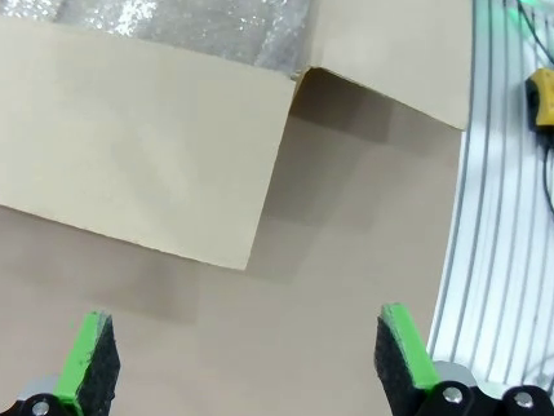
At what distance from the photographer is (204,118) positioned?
28.8 cm

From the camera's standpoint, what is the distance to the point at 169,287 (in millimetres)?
345

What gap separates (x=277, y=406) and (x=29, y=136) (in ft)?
0.88

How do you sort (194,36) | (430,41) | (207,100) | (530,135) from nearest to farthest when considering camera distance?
(207,100), (430,41), (194,36), (530,135)

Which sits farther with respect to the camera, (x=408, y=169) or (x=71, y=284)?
(x=408, y=169)

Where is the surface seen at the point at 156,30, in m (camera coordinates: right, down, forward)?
(-0.103, -0.154, 0.376)

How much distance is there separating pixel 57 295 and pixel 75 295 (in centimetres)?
1.5

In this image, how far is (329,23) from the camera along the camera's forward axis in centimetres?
29.7

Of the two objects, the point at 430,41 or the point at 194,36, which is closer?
the point at 430,41

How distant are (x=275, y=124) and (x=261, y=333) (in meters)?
0.16

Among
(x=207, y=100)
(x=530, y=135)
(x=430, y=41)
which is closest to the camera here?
(x=207, y=100)

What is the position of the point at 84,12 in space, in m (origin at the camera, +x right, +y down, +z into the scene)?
(-0.171, -0.176, 0.370)

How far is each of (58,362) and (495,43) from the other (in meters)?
0.71

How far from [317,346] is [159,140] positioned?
19.6 centimetres

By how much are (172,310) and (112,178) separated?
0.374 feet

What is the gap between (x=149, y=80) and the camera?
0.28m

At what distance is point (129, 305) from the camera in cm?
33.7

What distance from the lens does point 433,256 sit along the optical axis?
38.6 cm

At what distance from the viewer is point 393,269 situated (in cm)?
37.8

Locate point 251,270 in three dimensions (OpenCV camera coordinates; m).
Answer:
(-0.020, 0.048, 0.359)

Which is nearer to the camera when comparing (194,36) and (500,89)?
(194,36)

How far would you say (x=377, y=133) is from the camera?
15.81 inches

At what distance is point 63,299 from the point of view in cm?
32.9
